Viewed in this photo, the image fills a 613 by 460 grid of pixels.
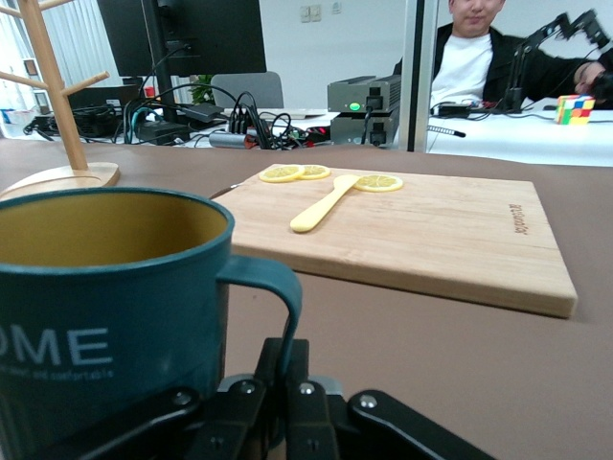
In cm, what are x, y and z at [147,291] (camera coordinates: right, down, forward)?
(-3.9, 1.4, 8.9)

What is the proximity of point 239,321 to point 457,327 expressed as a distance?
13.7 centimetres

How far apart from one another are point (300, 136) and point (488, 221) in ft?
1.622

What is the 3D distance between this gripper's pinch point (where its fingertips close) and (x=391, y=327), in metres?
0.090

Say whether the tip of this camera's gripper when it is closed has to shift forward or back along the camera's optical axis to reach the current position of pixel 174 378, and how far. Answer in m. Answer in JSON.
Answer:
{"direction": "back", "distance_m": 0.061}

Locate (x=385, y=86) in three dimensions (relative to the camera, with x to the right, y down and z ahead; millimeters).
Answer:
(138, -267, 671)

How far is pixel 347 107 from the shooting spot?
71.2cm

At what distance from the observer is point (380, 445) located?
0.103 m

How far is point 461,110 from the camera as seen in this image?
1050 mm

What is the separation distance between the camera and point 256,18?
94.2 centimetres

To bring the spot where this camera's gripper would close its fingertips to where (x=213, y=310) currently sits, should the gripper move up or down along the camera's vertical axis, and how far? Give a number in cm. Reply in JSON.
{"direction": "up", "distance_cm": 4.0}

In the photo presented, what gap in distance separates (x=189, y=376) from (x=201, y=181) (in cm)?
46.2

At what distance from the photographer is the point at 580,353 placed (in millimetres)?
203

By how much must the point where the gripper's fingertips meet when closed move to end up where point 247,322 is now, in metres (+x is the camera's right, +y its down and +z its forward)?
(-0.030, -0.005, 0.076)

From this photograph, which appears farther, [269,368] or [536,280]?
[536,280]

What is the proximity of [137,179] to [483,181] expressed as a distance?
48.1 cm

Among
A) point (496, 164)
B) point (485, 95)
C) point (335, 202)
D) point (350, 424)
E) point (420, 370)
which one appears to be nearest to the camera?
point (350, 424)

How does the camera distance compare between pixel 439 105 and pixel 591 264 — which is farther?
pixel 439 105

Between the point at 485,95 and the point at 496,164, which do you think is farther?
the point at 485,95

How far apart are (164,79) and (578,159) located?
985mm

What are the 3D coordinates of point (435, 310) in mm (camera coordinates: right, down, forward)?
(82, 50, 242)

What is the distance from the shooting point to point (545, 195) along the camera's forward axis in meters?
0.420

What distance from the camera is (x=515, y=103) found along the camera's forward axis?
107.9 cm

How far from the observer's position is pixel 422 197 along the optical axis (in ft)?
1.265

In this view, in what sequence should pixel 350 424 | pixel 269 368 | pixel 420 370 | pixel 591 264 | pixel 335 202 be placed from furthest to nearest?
1. pixel 335 202
2. pixel 591 264
3. pixel 420 370
4. pixel 269 368
5. pixel 350 424

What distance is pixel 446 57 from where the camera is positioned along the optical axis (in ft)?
4.781

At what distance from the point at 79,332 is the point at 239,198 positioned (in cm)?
33.0
